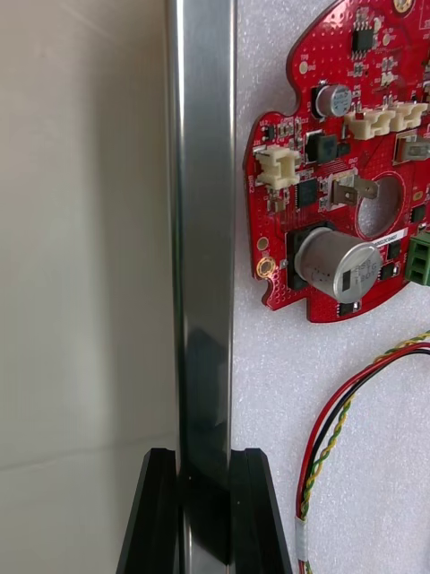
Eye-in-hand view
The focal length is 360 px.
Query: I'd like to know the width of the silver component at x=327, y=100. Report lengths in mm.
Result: approx. 13 mm
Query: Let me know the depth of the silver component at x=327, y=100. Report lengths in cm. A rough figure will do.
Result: approx. 12 cm
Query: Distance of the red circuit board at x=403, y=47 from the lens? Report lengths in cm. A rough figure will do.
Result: approx. 12 cm
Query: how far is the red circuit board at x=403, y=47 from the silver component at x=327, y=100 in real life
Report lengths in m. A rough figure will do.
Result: approx. 0.04 m
